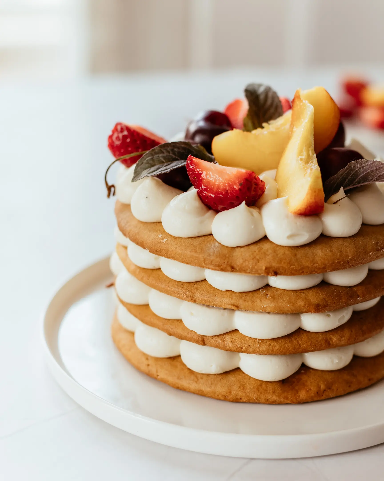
The physical length of the strawberry half located at [224, 184] comes to roughly 1.4 in.
Edge to edge, the dark red cherry located at [207, 128] spans 1.0 in.
Relative to the camera, the strawberry half located at [224, 184] sits at a depth of 15.7 in.
